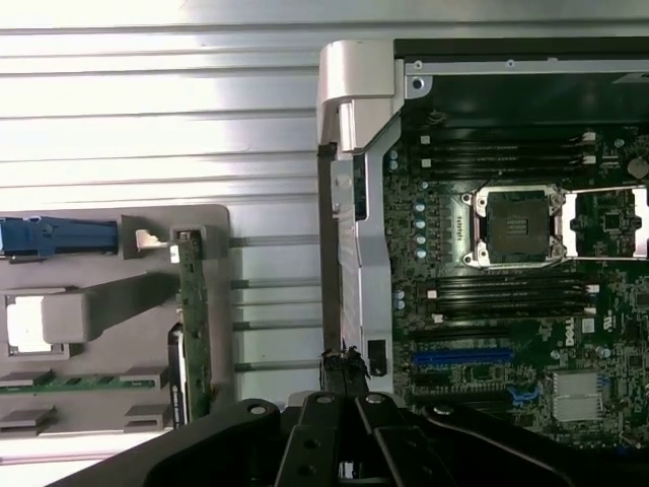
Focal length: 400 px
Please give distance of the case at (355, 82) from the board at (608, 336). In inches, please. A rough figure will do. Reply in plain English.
Measured point to point, the case at (355, 82) and the board at (608, 336) are 14 inches apart.
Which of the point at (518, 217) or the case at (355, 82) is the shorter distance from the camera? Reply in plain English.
Measured from the camera, the closer of the point at (518, 217) and the case at (355, 82) is the case at (355, 82).
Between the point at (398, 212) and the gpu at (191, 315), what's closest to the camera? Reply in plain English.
Of the point at (398, 212) and the gpu at (191, 315), the camera is closer to the gpu at (191, 315).
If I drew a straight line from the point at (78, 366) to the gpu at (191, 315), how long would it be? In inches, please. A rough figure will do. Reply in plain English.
The point at (78, 366) and the gpu at (191, 315) sit about 6 inches from each other.
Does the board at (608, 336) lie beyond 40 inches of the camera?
No.
